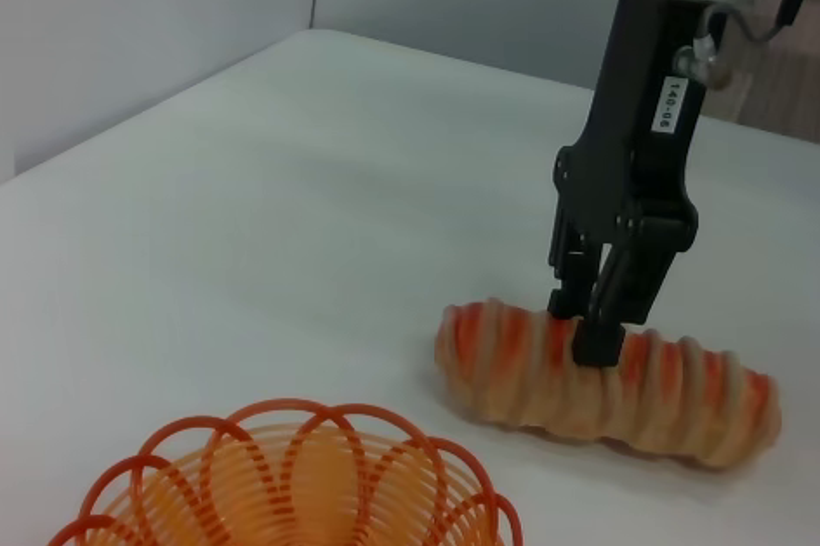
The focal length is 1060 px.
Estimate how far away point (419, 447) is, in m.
0.368
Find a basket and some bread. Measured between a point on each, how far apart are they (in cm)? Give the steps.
Basket: pixel (289, 541), depth ≈ 34.9 cm
Bread: pixel (673, 397), depth ≈ 41.2 cm
Offset in the image plane ≈ 15.3 cm
Depth offset = 41.2 - 34.9 = 6.3 cm
Total distance = √(offset in the image plane² + depth offset²) = √(15.3² + 6.3²) = 16.5 cm
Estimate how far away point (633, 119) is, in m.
0.374
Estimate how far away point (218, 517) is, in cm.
34.3
